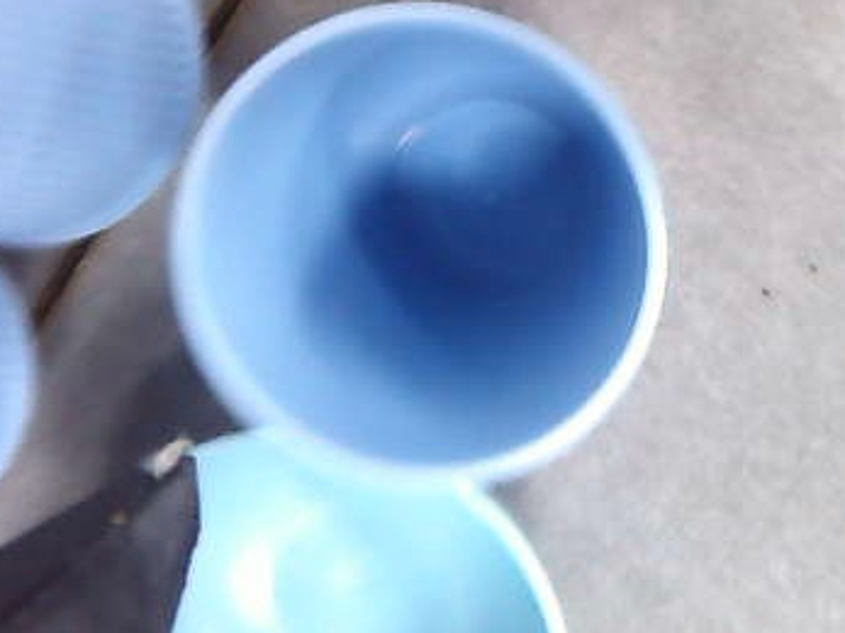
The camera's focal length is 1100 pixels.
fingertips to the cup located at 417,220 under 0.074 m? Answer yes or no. No
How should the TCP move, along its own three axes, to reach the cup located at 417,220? 0.046 m to the left, 0.034 m down, 0.169 m forward
